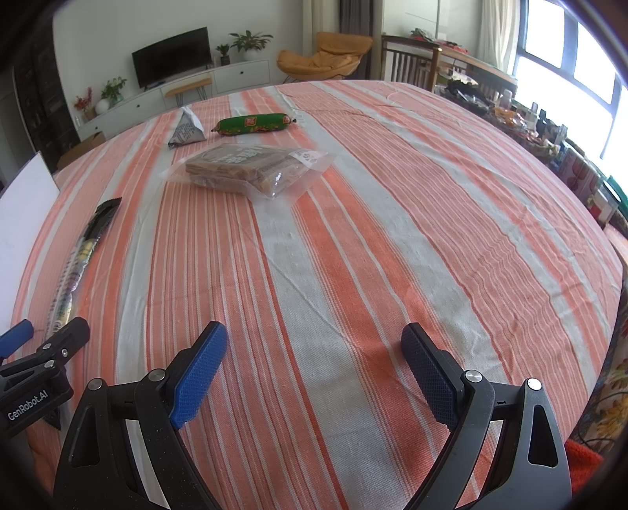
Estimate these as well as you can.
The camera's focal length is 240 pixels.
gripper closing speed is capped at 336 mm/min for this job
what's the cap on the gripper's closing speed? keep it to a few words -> 336 mm/min
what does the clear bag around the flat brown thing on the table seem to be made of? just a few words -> clear plastic
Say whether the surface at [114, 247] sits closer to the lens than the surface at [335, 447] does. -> Nope.
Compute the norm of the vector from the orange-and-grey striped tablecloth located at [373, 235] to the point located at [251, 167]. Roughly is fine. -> Approximately 4 in.
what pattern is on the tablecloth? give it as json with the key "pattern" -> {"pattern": "stripes"}
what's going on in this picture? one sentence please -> black gripper jaws with blue pads are held over a cloth-covered table with a few packaged items on it, in a bright living room with a tv and an armchair in the background.
